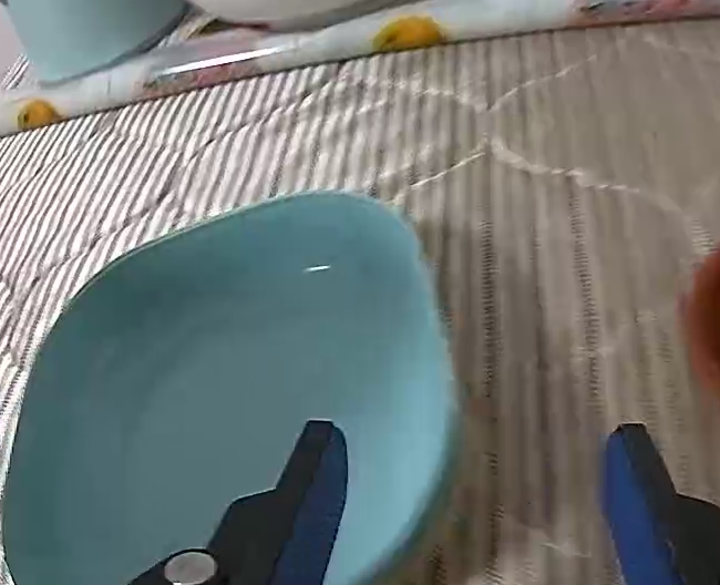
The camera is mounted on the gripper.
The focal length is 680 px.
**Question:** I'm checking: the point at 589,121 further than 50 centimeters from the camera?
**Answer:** no

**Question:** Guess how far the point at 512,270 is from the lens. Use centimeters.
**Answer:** about 23.5 centimeters

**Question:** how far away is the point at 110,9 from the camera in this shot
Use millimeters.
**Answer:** about 410 millimeters

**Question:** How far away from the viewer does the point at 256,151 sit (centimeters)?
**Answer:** about 32.4 centimeters

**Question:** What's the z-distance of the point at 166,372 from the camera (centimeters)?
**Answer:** about 23.8 centimeters

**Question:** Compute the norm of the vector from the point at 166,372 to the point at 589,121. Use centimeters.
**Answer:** about 19.9 centimeters

